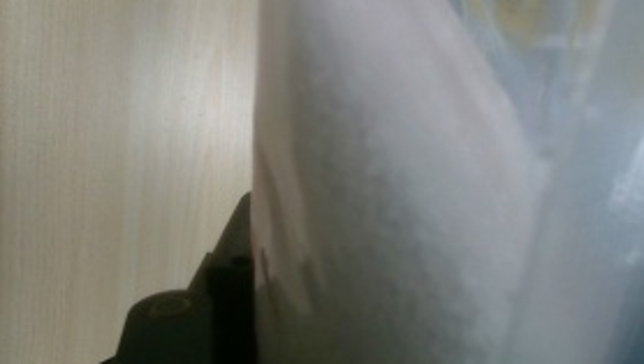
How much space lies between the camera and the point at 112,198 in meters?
0.210

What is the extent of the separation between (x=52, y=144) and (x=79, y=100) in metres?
0.021

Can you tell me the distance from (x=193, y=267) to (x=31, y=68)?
138mm

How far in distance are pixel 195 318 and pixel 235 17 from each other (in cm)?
25.2

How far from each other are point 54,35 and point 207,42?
0.100 meters

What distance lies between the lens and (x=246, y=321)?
7.6cm

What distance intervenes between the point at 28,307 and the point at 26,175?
0.046m

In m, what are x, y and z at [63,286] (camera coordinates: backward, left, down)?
(-0.189, 0.096, 0.039)

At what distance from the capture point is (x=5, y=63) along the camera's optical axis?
0.524 ft

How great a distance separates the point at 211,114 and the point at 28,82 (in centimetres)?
11.6

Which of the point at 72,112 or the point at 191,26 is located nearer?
the point at 72,112

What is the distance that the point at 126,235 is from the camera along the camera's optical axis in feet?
0.722

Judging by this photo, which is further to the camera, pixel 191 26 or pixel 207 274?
pixel 191 26

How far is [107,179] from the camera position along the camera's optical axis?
207 mm

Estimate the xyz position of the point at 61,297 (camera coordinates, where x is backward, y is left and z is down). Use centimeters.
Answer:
(-18.9, 9.7, 4.3)

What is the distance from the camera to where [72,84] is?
0.186 metres

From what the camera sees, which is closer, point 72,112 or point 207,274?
point 207,274

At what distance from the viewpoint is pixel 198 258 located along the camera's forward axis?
10.91 inches

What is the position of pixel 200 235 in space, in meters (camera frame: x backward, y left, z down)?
(-0.278, 0.066, 0.029)

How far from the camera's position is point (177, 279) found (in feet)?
0.859

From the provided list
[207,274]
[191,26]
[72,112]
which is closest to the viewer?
[207,274]

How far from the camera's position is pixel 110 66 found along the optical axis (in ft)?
0.664

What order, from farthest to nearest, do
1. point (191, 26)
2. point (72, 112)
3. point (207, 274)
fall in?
point (191, 26) → point (72, 112) → point (207, 274)
